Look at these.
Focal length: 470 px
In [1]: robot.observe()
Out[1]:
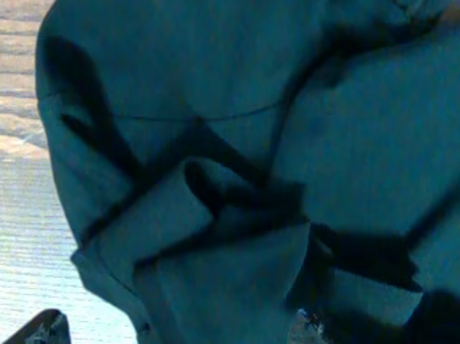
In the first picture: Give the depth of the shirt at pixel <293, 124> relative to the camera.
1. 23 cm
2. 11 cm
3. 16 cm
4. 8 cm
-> 1.
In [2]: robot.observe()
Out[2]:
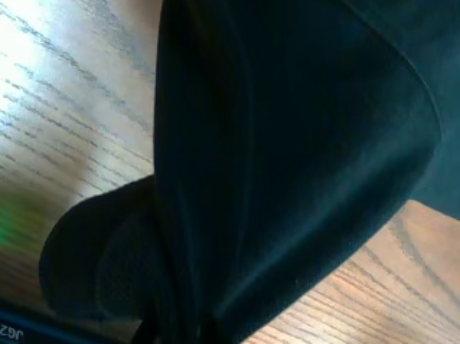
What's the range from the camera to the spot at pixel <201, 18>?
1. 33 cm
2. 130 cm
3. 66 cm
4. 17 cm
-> 4.
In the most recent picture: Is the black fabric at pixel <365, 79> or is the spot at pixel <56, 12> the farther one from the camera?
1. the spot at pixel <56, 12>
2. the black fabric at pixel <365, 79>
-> 2.
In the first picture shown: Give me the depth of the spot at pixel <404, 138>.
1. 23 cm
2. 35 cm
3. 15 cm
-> 1.
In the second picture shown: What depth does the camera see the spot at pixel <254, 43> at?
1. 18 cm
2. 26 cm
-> 1.
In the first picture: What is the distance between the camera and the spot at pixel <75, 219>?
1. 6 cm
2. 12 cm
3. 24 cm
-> 3.
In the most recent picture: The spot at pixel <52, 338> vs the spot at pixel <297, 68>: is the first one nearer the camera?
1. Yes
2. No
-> 2.
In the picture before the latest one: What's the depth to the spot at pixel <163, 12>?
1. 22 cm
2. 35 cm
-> 1.
